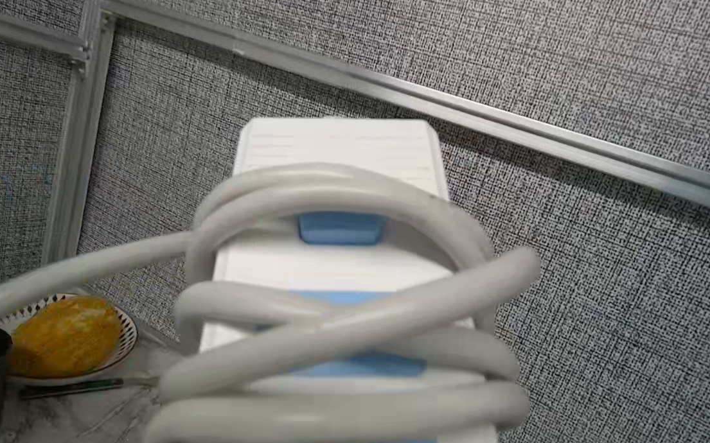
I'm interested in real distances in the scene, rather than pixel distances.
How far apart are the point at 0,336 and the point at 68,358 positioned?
0.306 ft

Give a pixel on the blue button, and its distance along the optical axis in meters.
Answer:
(340, 228), 0.090 meters

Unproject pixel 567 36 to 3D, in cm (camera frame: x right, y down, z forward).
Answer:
(24.3, -19.8, 51.1)

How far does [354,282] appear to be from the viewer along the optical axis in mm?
86

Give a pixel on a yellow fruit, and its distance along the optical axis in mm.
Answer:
(67, 335), 551 mm

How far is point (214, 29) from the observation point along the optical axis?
0.651 metres

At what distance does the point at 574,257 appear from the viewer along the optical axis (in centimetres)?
50.0

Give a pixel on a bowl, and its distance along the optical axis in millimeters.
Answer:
(128, 327), 681 millimeters

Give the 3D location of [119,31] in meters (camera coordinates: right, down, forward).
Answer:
(-0.422, -0.316, 0.766)

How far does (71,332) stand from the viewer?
556 millimetres

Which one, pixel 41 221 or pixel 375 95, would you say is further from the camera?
pixel 41 221

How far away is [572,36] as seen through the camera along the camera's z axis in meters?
0.508

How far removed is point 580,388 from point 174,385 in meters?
0.539

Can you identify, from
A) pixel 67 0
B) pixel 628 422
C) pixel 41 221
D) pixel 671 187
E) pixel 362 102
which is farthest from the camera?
pixel 41 221

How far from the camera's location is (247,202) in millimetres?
88

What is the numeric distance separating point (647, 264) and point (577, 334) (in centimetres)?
10.1

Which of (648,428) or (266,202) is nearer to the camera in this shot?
(266,202)

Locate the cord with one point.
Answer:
(340, 327)

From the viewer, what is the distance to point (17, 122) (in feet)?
2.313

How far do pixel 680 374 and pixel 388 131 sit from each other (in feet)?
1.691

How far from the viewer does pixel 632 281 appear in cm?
47.9
